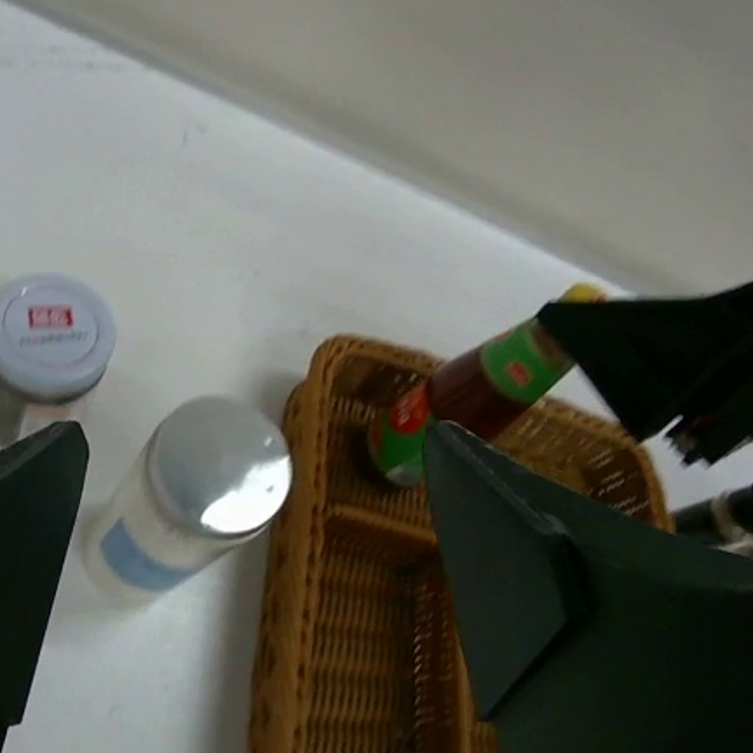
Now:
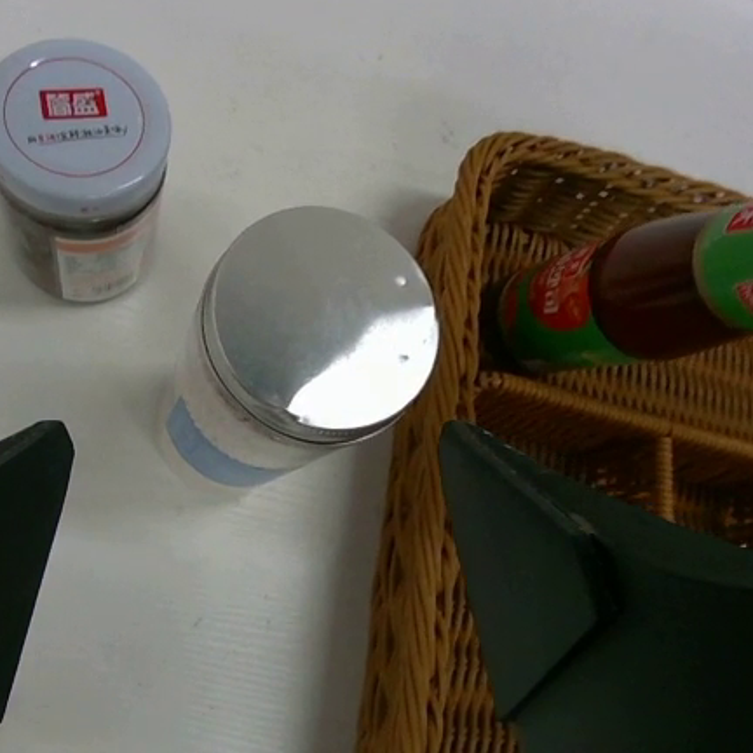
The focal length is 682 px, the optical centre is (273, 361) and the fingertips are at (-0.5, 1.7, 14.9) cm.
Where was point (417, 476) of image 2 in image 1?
[284, 585]
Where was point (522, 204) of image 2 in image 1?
[356, 384]
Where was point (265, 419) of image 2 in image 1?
[186, 526]
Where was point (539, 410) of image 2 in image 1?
[369, 532]
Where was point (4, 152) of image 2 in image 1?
[0, 347]
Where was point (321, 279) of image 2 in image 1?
[221, 441]
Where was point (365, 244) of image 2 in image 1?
[246, 420]
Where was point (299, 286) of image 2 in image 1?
[207, 445]
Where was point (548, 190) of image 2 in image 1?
[374, 375]
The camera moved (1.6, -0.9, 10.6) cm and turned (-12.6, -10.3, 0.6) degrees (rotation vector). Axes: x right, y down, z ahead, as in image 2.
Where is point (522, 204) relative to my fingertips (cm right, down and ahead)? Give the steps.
Same point in image 1: (356, 384)
Lens distortion: small
Without the rotation = (356, 384) rotated by (12.6, 10.3, -0.6) degrees = (487, 228)
Parallax in x = 487 - 522 = -35 px
Pixels from centre = 487 - 273 = 214 px
Depth = (focal length * move right - pixels from centre * move ahead) / parallax = (682 * 1.6 - 214 * 10.6) / (-35) = (1091.2 - 2268.4) / (-35) = -1177.2 / (-35) = 33.6 cm
Right of the camera = (x - centre x) * depth / focal length = (522 - 273) * 33.6 / 682 = 12.3 cm
Down from the camera = (y - centre y) * depth / focal length = (204 - 361) * 33.6 / 682 = -7.7 cm
From the fingertips = (right, down, depth) - fingertips = (12.3, -7.7, 33.6) - (-0.5, 1.7, 14.9) = (12.8, -9.4, 18.7) cm
Between the fingers? no
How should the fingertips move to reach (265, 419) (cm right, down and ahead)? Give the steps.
Same point in image 1: (186, 526)
Lens distortion: small
Without the rotation = (186, 526) rotated by (12.6, 10.3, -0.6) degrees = (311, 372)
Parallax in y = 372 - 419 = -47 px
Pixels from centre = 372 - 361 = 11 px
Depth = (focal length * move down - pixels from centre * move ahead) / parallax = (682 * (-0.9) - 11 * 10.6) / (-47) = (-613.8 - 116.6) / (-47) = -730.4 / (-47) = 15.5 cm
Right of the camera = (x - centre x) * depth / focal length = (265 - 273) * 15.5 / 682 = -0.2 cm
Down from the camera = (y - centre y) * depth / focal length = (419 - 361) * 15.5 / 682 = 1.3 cm
From the fingertips = (right, down, depth) - fingertips = (-0.2, 1.3, 15.5) - (-0.5, 1.7, 14.9) = (0.3, -0.4, 0.6) cm
Between the fingers? maybe
